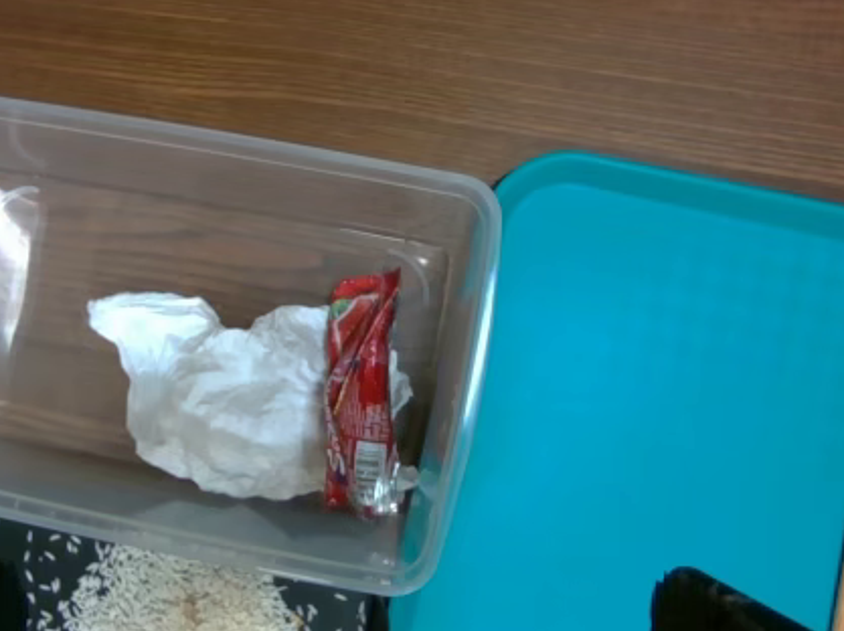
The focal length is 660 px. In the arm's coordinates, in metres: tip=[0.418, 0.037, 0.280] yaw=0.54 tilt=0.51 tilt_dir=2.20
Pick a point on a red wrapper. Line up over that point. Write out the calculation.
Red wrapper: at (365, 492)
Going straight down, the gripper lands at: (365, 448)
Offset right in the picture ≈ 0.000 m
Offset up in the picture ≈ -0.023 m
Picture right, in the arm's axes = (cos(yaw), sin(yaw)) = (cos(0.54), sin(0.54)) = (0.858, 0.514)
Picture up, in the arm's axes = (-sin(yaw), cos(yaw)) = (-0.514, 0.858)
Move = offset right × picture right + offset up × picture up = 0.000 × (0.858, 0.514) + (-0.023) × (-0.514, 0.858) = (0.012, -0.020) m
Goal = tip + move = (0.418, 0.037) + (0.012, -0.020) = (0.430, 0.017) m
Length of the move = √(0.012² + (-0.020)²) = 0.023 m
Already lined up (within 0.02 m)? 0.023 ≥ 0.02, so no
